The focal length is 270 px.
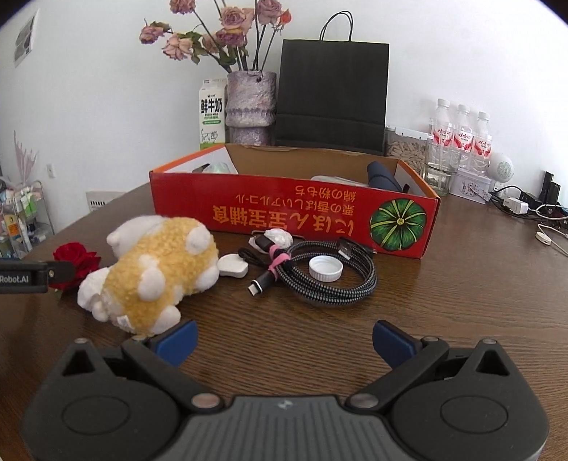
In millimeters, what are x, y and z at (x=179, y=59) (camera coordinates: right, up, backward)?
(-248, 419, -517)

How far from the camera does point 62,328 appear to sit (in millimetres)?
158

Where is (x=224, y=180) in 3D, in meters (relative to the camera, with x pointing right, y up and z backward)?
(-0.063, 0.054, -0.280)

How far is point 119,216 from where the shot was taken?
0.37 metres

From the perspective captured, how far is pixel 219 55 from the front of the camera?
579 mm

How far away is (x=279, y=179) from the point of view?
0.27 metres

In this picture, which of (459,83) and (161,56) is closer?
(459,83)

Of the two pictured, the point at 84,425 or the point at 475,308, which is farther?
the point at 475,308

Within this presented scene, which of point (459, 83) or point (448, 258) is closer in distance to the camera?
point (448, 258)

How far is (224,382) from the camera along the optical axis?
13.9 cm

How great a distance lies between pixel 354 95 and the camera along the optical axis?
1.802ft

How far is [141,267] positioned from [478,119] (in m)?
0.80

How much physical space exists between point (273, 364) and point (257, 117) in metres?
0.60

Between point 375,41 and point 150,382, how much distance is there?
0.80 metres

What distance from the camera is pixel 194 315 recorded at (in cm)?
19.1

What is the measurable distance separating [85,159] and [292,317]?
1.31 m

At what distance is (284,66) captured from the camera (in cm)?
56.8

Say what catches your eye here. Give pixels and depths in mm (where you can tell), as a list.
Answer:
- red cardboard box (293, 214): 282 mm
- small white case (233, 266): 231 mm
- yellow-and-white plush toy (155, 275): 156 mm
- coiled braided cable (331, 294)
- red rose (77, 263): 192 mm
